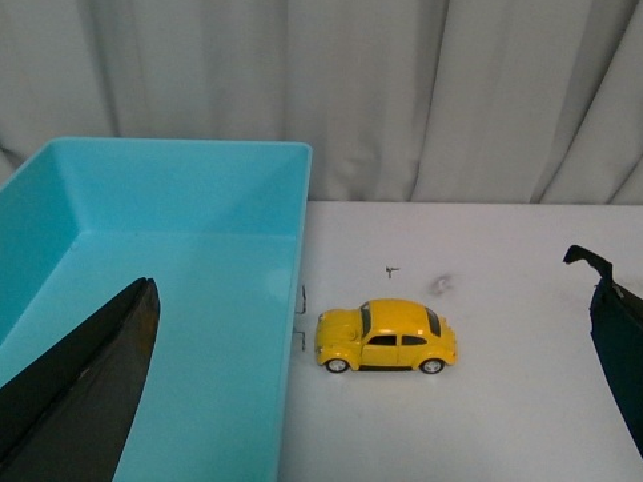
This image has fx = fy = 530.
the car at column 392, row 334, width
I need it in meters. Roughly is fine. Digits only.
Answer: 0.05
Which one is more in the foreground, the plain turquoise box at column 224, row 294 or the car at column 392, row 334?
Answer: car
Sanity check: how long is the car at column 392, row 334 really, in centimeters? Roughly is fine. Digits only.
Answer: 10
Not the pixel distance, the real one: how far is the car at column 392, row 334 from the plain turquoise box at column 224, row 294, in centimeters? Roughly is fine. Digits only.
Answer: 15
